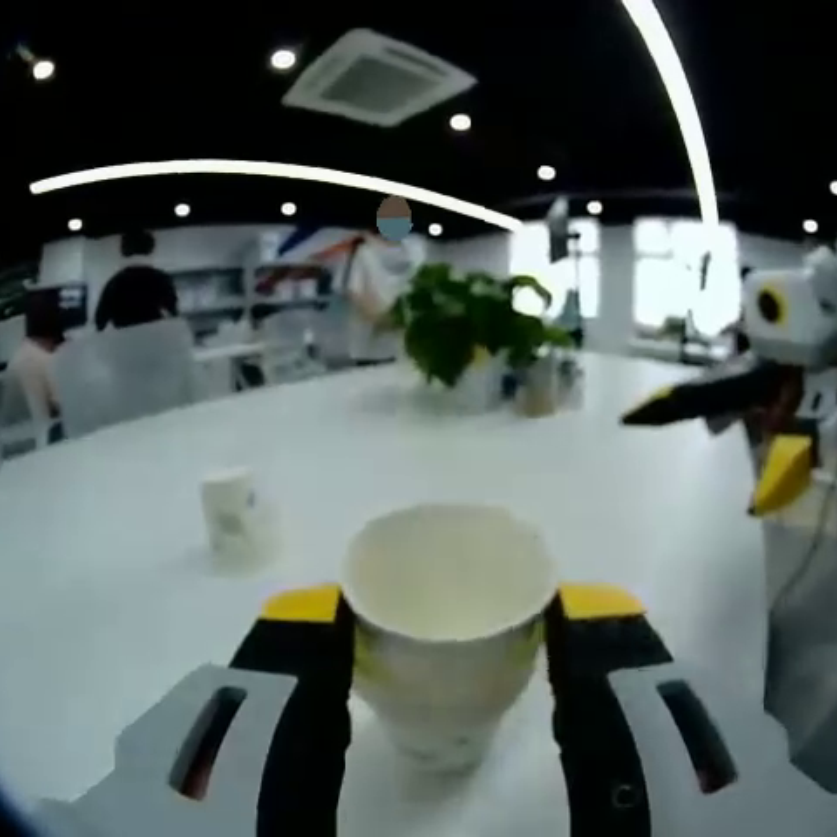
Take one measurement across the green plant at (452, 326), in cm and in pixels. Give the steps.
Physical size ≈ 29.7 cm
Endpoints: (406, 349), (539, 285)
Apparent size = √((539 − 406)² + (349 − 285)²) = 148 px
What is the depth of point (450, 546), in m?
0.129
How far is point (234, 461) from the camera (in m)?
0.507
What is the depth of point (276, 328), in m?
2.607
